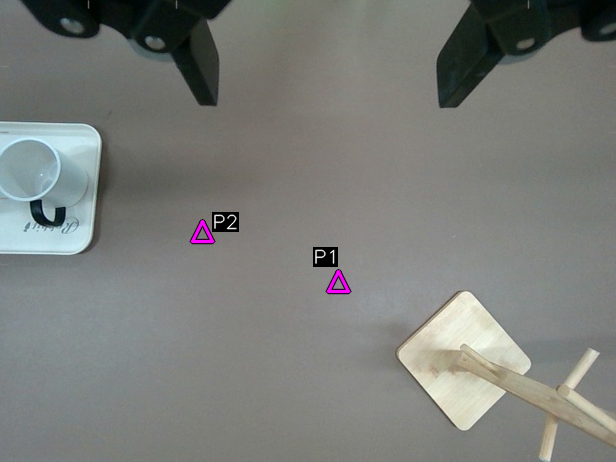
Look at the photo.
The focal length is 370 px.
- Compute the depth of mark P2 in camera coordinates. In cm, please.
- 61.8 cm
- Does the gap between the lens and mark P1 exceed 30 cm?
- Yes
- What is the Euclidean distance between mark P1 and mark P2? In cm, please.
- 23.9 cm
